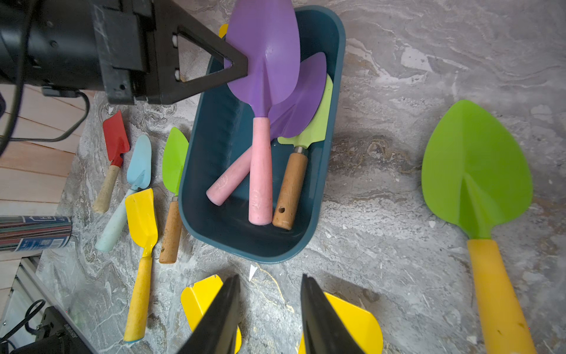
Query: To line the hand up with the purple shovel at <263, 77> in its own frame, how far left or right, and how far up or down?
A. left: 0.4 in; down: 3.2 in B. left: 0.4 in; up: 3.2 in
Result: B
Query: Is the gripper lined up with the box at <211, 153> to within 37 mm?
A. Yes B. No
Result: B
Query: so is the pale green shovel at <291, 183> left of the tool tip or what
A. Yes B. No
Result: B
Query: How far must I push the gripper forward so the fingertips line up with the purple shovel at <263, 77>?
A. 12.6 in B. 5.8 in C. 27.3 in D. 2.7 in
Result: B
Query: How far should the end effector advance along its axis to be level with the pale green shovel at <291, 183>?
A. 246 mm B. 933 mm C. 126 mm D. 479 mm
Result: C
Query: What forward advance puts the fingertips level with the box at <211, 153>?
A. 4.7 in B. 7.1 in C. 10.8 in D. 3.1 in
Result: B
